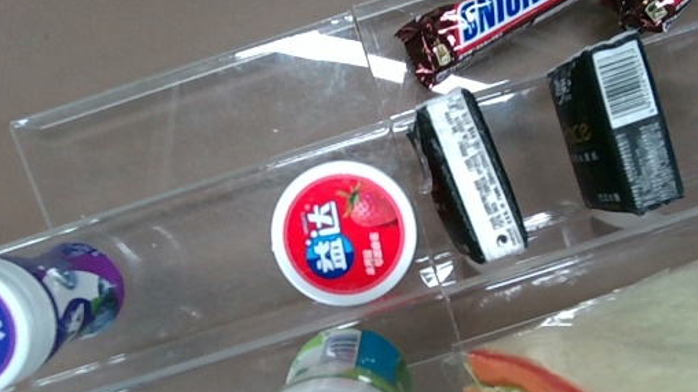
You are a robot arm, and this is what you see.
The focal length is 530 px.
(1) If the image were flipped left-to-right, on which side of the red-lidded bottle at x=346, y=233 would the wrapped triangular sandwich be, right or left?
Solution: left
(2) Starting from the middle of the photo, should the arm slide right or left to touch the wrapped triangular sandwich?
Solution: right
